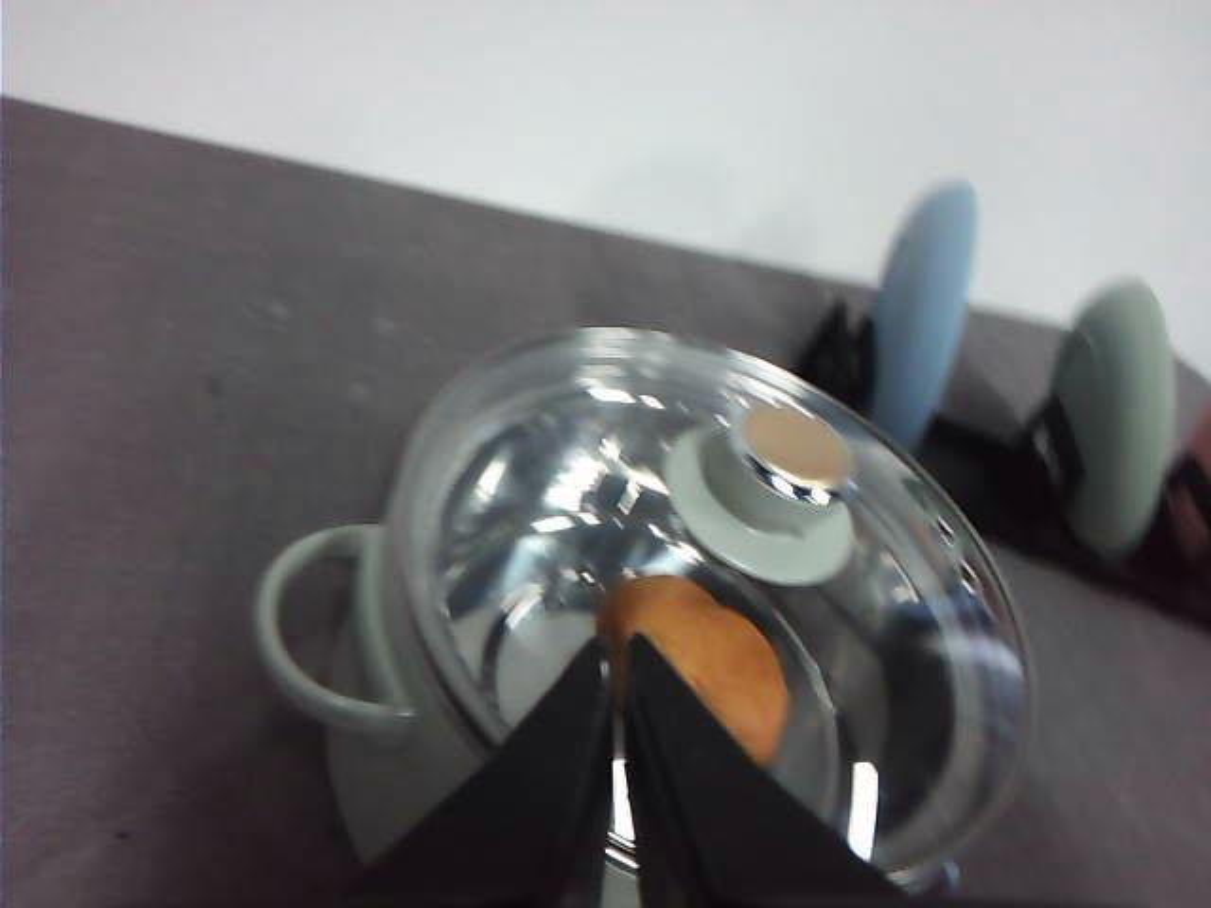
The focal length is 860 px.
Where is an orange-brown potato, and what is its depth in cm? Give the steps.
Pixel: (708, 642)
Edge pixels: (599, 613), (787, 701)
Apparent size = √((787 − 599)² + (701 − 613)²) = 208 px
Physical size ≈ 8.4 cm
Depth = focal length × physical size / apparent size = 860 × 8.4 / 208 = 34.7 cm
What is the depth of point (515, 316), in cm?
64.6
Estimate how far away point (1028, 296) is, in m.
1.02
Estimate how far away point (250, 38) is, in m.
0.63
